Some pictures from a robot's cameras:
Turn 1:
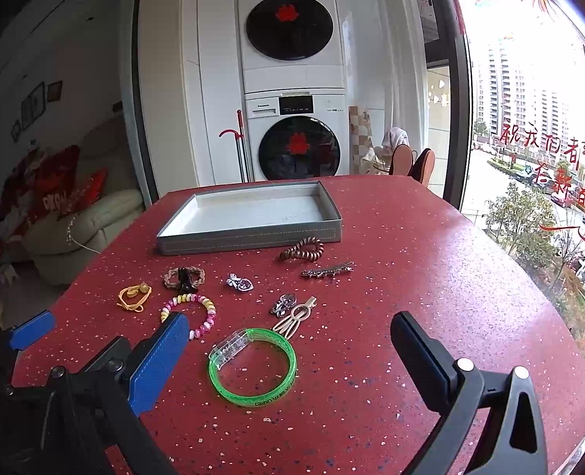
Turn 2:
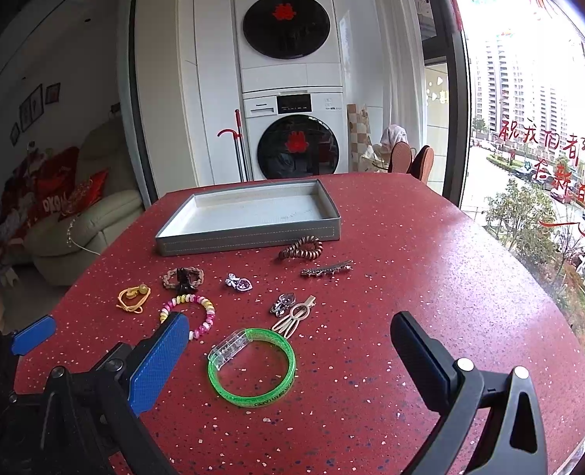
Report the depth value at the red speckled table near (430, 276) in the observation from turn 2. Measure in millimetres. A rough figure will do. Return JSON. {"result_mm": 266}
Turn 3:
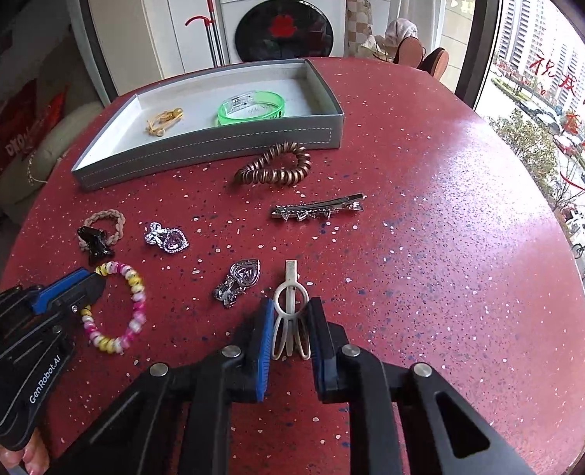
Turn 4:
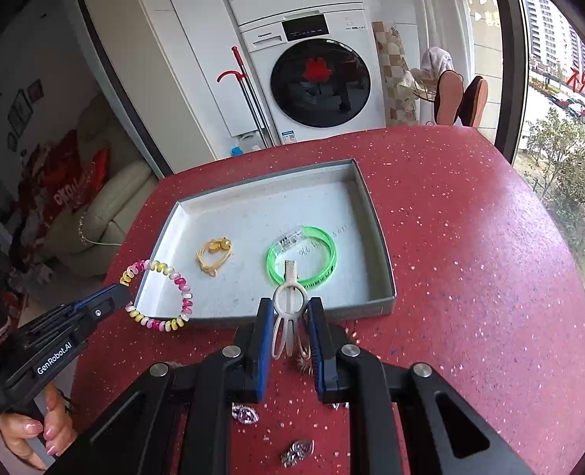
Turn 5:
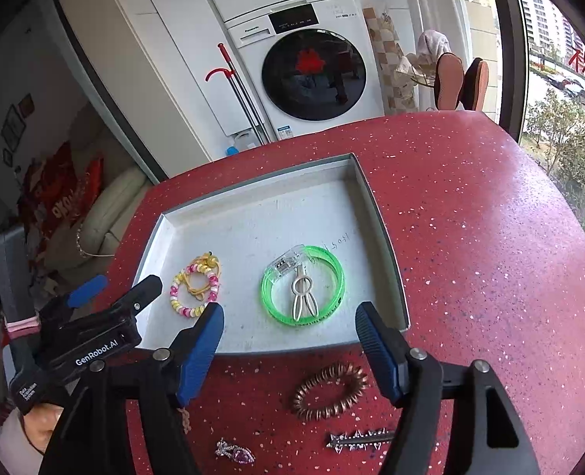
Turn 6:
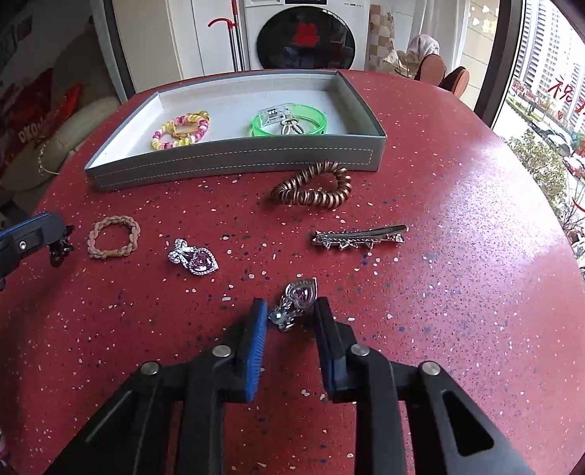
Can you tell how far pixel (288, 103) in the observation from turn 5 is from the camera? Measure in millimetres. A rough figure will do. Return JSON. {"result_mm": 1076}
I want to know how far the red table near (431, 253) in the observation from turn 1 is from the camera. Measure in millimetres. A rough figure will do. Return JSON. {"result_mm": 315}
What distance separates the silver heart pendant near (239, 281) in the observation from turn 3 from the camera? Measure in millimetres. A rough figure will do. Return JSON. {"result_mm": 137}
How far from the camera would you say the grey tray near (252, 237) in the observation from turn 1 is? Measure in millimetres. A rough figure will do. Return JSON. {"result_mm": 348}
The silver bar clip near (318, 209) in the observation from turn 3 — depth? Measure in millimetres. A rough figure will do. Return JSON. {"result_mm": 163}
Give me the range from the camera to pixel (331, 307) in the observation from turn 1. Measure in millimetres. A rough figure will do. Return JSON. {"result_mm": 246}
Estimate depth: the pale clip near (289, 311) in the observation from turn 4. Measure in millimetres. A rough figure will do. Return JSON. {"result_mm": 123}
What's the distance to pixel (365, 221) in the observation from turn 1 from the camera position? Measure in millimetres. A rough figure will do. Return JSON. {"result_mm": 417}
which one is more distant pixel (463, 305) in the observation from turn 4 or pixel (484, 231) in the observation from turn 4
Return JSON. {"result": "pixel (484, 231) in the observation from turn 4"}
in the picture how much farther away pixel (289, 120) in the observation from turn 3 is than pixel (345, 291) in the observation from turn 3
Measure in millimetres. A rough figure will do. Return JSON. {"result_mm": 43}
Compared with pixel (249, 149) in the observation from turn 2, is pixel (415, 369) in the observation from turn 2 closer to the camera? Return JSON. {"result": true}
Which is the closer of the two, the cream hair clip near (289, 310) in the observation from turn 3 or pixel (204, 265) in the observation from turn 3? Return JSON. {"result": "cream hair clip near (289, 310) in the observation from turn 3"}
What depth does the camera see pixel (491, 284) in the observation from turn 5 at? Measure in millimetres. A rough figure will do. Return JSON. {"result_mm": 157}
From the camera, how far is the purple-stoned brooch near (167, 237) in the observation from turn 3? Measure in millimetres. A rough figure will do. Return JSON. {"result_mm": 152}
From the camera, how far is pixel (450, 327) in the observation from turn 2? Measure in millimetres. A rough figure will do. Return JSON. {"result_mm": 194}
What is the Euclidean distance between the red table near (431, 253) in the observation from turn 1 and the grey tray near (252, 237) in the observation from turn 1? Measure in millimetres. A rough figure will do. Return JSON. {"result_mm": 269}
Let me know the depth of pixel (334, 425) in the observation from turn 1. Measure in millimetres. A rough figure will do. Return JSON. {"result_mm": 134}
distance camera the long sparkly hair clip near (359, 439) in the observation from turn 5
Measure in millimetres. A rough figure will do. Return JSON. {"result_mm": 120}
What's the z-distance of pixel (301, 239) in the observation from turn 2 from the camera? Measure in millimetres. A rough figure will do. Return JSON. {"result_mm": 335}
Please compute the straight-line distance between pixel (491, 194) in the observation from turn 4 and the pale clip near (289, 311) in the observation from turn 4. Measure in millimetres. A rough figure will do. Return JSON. {"result_mm": 334}
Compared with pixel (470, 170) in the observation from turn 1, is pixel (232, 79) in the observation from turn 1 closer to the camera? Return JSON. {"result": false}
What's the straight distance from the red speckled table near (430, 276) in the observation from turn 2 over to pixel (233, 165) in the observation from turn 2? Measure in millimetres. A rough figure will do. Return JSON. {"result_mm": 1416}
